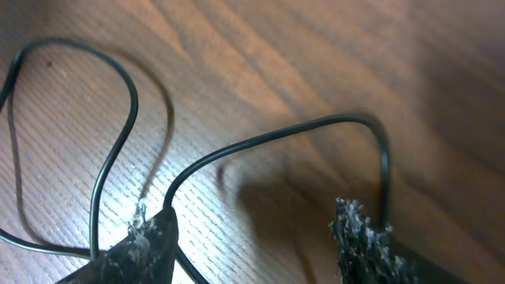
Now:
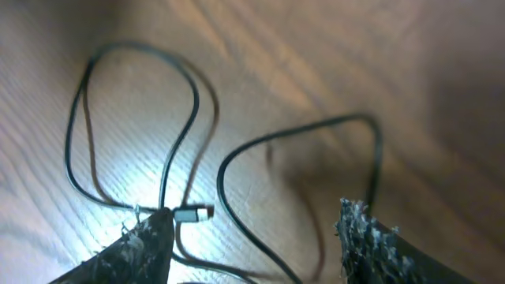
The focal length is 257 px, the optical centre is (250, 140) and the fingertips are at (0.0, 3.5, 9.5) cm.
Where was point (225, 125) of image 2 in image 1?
[180, 139]
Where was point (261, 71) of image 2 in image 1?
[225, 70]
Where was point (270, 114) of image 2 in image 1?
[236, 123]
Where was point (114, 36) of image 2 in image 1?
[45, 31]
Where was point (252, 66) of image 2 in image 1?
[214, 65]
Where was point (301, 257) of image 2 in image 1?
out of view
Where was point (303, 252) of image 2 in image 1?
out of view
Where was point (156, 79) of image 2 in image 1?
[96, 84]
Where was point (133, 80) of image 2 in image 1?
[69, 88]
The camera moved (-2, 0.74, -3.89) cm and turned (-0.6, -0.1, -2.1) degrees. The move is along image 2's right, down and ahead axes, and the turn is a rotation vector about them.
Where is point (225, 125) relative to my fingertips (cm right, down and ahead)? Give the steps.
Match in image 1: (180, 139)
Lens distortion: small
With the camera's turn undone = (180, 139) rotated by (0.6, 0.1, 2.1) degrees = (181, 134)
Shift in x = 181 - 225 = -44 px
Pixels from centre = 181 - 250 = -69 px
Depth = (focal length * move right - pixels from centre * move ahead) / shift = (257 * (-2) - (-69) * (-3.89)) / (-44) = (-514 - 268.41) / (-44) = -782.41 / (-44) = 17.8 cm
Right of the camera = (x - centre x) * depth / focal length = (225 - 250) * 17.8 / 257 = -1.7 cm
Down from the camera = (y - centre y) * depth / focal length = (125 - 140) * 17.8 / 257 = -1.0 cm
Offset = (right, down, depth) - fingertips = (-1.7, -1.0, 17.8) - (0.0, 3.5, 9.5) = (-1.7, -4.5, 8.3) cm
If I closed now, would that point be between the fingertips? no
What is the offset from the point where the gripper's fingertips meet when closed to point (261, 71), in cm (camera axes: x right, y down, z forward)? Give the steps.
Match in image 1: (225, 70)
Lens distortion: small
With the camera's turn undone = (225, 70) rotated by (0.6, 0.1, 2.1) degrees = (228, 66)
Shift in x = 228 - 261 = -33 px
Pixels from centre = 228 - 250 = -22 px
Depth = (focal length * move right - pixels from centre * move ahead) / shift = (257 * (-2) - (-22) * (-3.89)) / (-33) = (-514 - 85.58) / (-33) = -599.58 / (-33) = 18.2 cm
Right of the camera = (x - centre x) * depth / focal length = (261 - 250) * 18.2 / 257 = 0.8 cm
Down from the camera = (y - centre y) * depth / focal length = (71 - 140) * 18.2 / 257 = -4.9 cm
Offset = (right, down, depth) - fingertips = (0.8, -4.9, 18.2) - (0.0, 3.5, 9.5) = (0.8, -8.4, 8.7) cm
If I closed now, would that point be between the fingertips? no
